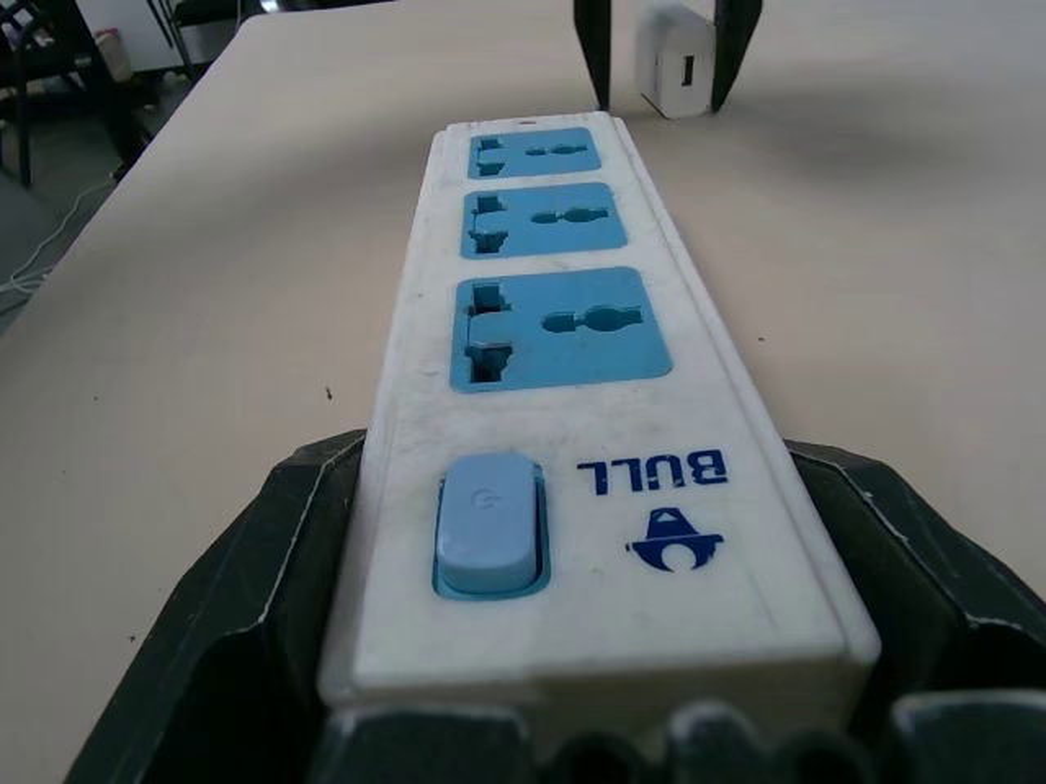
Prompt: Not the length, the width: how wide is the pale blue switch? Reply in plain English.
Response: The pale blue switch is approximately 1.1 cm in width.

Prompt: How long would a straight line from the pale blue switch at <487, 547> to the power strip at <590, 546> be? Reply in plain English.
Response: Measured point to point, the pale blue switch at <487, 547> and the power strip at <590, 546> are 1.1 cm apart.

